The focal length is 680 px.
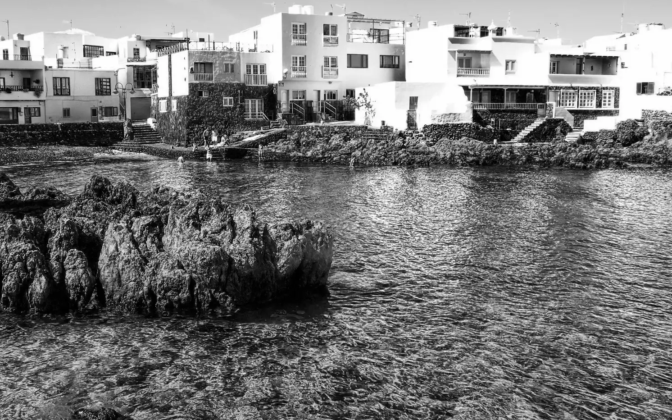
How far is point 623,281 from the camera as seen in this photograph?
22209 millimetres

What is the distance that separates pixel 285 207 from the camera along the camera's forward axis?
112ft

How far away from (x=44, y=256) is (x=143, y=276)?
3223 millimetres

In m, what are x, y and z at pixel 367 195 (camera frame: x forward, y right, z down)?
(38.99, 1.79, -0.81)

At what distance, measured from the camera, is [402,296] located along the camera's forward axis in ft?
66.9

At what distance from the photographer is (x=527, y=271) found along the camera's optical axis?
23.5 meters

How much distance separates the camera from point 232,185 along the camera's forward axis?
138ft

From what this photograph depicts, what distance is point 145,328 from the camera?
17.2 m

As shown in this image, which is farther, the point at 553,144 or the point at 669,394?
the point at 553,144

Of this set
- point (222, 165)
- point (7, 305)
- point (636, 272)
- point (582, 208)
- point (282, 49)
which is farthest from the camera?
point (282, 49)

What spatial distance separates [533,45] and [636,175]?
23.1 m

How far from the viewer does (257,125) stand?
206 ft

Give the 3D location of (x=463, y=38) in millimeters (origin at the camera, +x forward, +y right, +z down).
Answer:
(64755, 12001, -16152)

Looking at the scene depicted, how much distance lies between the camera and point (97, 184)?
30.8m

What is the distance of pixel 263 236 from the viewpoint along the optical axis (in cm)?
2033

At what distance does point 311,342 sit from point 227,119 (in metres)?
48.5

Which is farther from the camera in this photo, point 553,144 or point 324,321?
point 553,144

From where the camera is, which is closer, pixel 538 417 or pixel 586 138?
pixel 538 417

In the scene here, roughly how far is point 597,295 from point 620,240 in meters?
8.14

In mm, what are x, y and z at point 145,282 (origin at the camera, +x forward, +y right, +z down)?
(18299, -5162, 1957)

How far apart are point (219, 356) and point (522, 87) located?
54619 millimetres

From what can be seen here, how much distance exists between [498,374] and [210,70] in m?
52.8

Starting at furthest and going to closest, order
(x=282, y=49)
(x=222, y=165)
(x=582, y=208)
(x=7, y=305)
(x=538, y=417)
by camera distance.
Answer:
1. (x=282, y=49)
2. (x=222, y=165)
3. (x=582, y=208)
4. (x=7, y=305)
5. (x=538, y=417)
